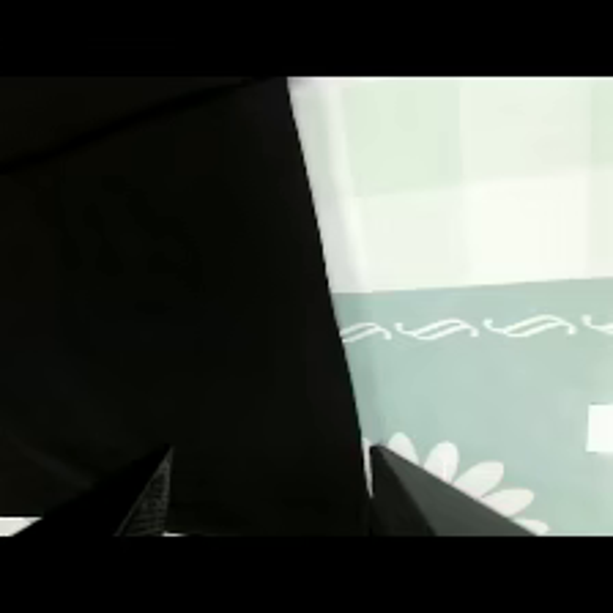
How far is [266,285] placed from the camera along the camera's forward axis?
0.28 m

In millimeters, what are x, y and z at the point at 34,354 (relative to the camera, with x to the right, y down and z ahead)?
(-119, 7, 322)

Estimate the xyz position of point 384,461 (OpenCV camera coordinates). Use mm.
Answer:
(34, 35, 180)

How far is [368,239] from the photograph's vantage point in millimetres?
266

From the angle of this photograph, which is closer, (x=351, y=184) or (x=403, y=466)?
(x=403, y=466)

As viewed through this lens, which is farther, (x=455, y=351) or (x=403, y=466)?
(x=455, y=351)

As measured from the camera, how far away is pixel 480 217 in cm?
24.8

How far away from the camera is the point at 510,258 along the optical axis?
0.828 feet

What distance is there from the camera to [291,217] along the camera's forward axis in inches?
10.30

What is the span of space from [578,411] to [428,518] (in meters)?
0.16

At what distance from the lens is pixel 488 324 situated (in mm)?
269

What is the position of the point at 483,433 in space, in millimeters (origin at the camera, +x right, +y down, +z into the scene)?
(102, 44, 294)

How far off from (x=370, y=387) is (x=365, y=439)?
0.03m

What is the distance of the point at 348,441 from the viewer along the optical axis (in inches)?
12.13

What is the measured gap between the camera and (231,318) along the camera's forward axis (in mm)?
286

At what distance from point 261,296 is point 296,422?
6.7 cm

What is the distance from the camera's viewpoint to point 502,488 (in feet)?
1.00

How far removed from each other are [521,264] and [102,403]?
0.21 m

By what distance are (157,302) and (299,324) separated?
2.62 inches

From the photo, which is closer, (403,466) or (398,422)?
(403,466)

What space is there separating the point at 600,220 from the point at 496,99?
2.35 inches
